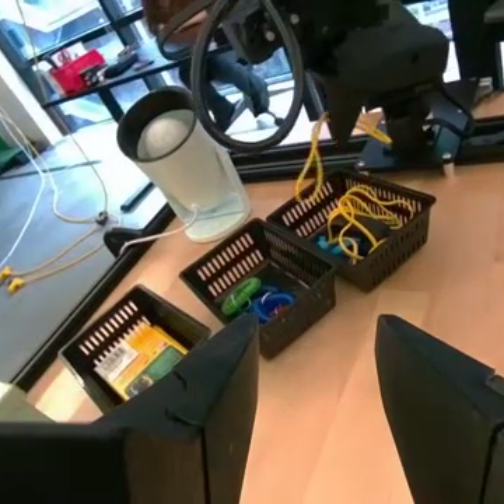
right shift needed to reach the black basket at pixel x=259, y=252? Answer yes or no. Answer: no
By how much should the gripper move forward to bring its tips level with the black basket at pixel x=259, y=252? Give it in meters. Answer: 0.41
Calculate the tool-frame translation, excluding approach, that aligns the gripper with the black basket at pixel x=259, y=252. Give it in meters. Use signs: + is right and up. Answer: (-0.03, -0.12)
